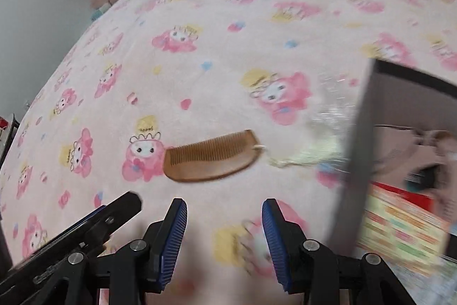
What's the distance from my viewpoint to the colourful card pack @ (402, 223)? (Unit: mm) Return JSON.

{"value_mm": 130}

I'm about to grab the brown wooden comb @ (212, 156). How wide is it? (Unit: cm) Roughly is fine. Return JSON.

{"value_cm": 5}

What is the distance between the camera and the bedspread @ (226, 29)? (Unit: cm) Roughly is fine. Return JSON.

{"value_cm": 36}

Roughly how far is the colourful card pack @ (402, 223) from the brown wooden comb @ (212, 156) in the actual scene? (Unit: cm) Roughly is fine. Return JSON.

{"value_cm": 22}

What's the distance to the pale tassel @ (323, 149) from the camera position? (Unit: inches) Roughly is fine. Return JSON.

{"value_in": 9}

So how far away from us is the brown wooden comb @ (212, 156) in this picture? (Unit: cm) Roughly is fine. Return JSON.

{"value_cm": 26}

